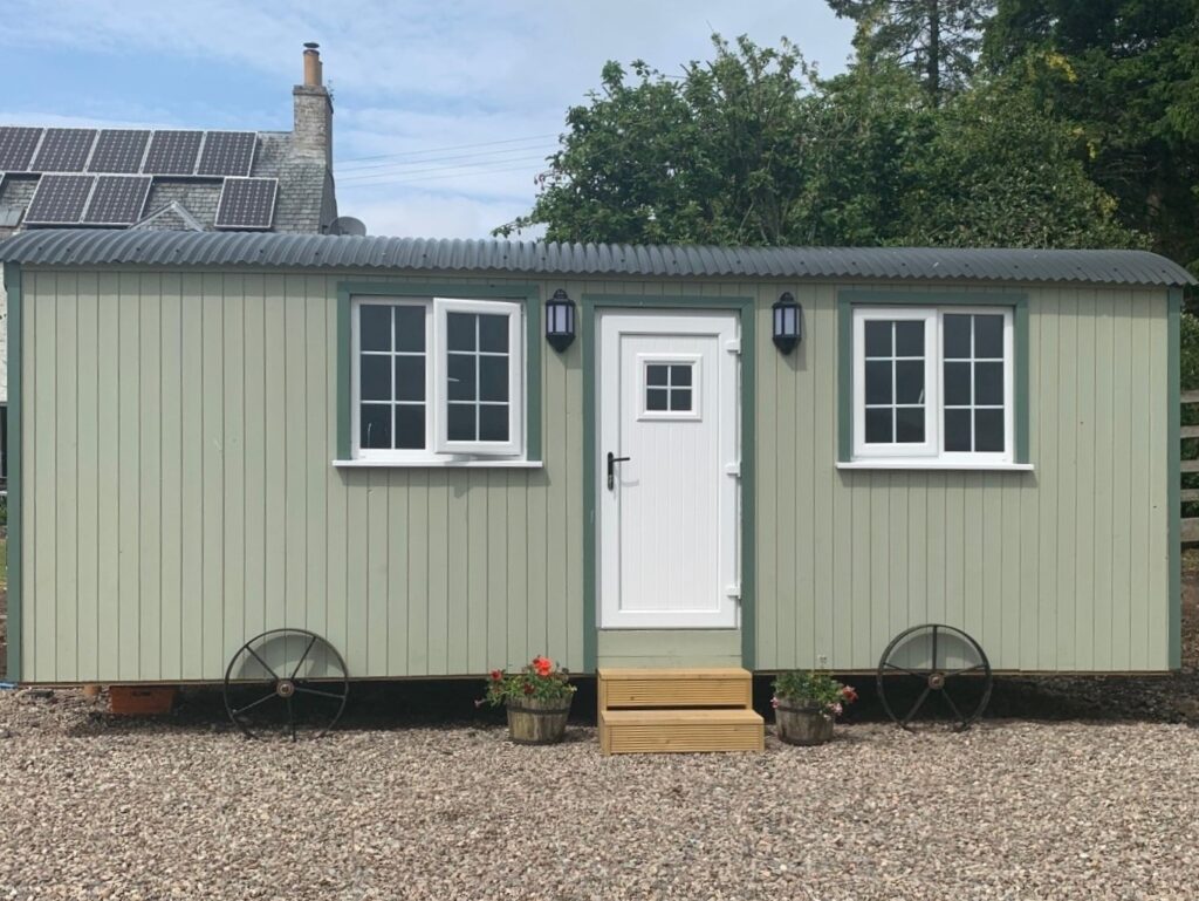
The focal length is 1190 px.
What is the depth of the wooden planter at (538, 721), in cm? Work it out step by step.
Endpoints: (506, 721), (567, 721)
Actual span ≈ 29.1 cm
Apparent span = 567 - 506 = 61 px
Distance = focal length × actual span / apparent span = 1190 × 29.1 / 61 = 567.7 cm
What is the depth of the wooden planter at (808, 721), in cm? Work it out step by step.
Endpoints: (775, 721), (833, 731)
Actual span ≈ 28.7 cm
Apparent span = √((833 - 775)² + (731 - 721)²) = 59 px
Distance = focal length × actual span / apparent span = 1190 × 28.7 / 59 = 578.9 cm
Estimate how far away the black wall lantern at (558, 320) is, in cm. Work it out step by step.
Endpoints: (560, 288), (560, 353)
Actual span ≈ 32.6 cm
Apparent span = 353 - 288 = 65 px
Distance = focal length × actual span / apparent span = 1190 × 32.6 / 65 = 596.8 cm
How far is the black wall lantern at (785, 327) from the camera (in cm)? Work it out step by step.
Endpoints: (787, 292), (786, 355)
Actual span ≈ 32.3 cm
Apparent span = √((787 - 786)² + (355 - 292)²) = 63 px
Distance = focal length × actual span / apparent span = 1190 × 32.3 / 63 = 610.1 cm
